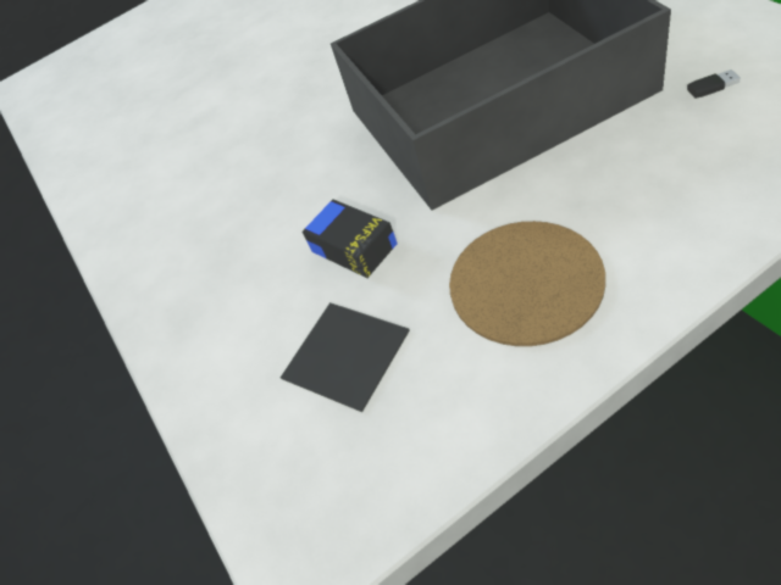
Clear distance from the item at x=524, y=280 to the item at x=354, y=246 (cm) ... 5
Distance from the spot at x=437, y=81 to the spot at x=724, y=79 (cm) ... 22
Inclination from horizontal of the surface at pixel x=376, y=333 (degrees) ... 0
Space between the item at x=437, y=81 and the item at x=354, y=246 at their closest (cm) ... 4
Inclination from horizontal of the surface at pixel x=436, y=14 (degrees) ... 90
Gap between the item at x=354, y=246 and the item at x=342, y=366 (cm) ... 3
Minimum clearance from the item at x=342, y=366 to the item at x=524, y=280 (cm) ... 3
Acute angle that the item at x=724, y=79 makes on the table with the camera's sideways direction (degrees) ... 14
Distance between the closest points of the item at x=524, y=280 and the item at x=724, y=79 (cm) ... 15
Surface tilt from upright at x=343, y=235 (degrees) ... 90
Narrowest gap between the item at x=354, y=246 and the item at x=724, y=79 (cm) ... 24
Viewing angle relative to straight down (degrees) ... 39
